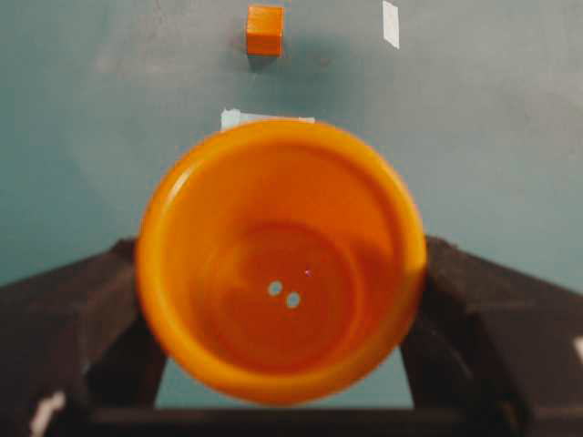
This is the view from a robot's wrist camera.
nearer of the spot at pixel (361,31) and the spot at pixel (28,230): spot at pixel (28,230)
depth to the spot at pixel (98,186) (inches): 15.6
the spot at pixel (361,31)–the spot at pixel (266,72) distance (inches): 3.2
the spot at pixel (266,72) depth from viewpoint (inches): 16.9
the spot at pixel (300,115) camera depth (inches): 16.4
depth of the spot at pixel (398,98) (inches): 16.7
